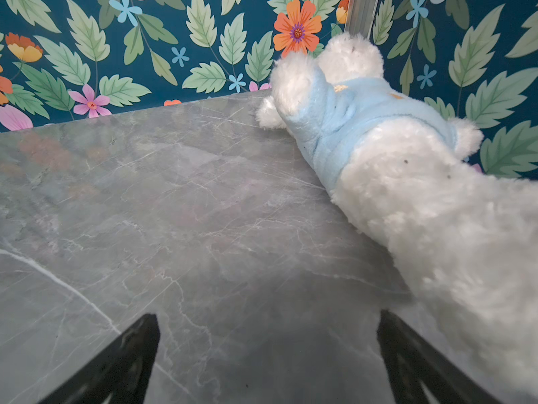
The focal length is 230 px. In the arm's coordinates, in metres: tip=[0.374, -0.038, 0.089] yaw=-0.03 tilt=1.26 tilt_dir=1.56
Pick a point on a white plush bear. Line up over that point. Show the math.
White plush bear: pixel (417, 210)
Going straight down, the gripper lands at: (268, 369)
Gap right in the picture ≈ 0.080 m
Gap up in the picture ≈ 0.046 m
Picture right, in the arm's axes = (cos(yaw), sin(yaw)) = (cos(-0.03), sin(-0.03)) = (1.000, -0.030)
Picture up, in the arm's axes = (-sin(yaw), cos(yaw)) = (0.030, 1.000)
Move = gap right · picture right + gap up · picture up = 0.080 · (1.000, -0.030) + 0.046 · (0.030, 1.000) = (0.081, 0.044) m
Target = tip + move = (0.374, -0.038) + (0.081, 0.044) = (0.455, 0.006) m
Length of the move = √(0.081² + 0.044²) = 0.092 m
Already lined up (within 0.02 m)? 0.092 ≥ 0.02, so no
